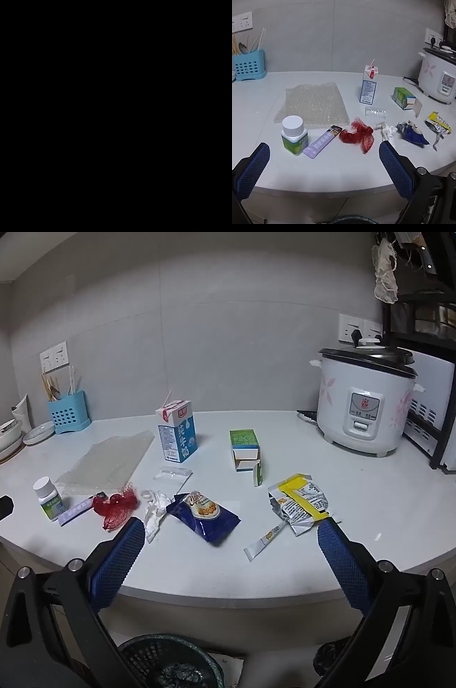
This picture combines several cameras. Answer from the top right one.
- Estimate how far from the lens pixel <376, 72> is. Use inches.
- approximately 14.6 inches
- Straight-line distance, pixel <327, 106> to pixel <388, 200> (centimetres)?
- approximately 36.6 centimetres
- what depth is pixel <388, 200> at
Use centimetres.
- approximately 35.3 centimetres
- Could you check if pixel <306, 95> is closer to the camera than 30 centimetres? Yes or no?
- no
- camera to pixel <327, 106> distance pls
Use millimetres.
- approximately 393 millimetres
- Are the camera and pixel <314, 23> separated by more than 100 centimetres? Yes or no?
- no
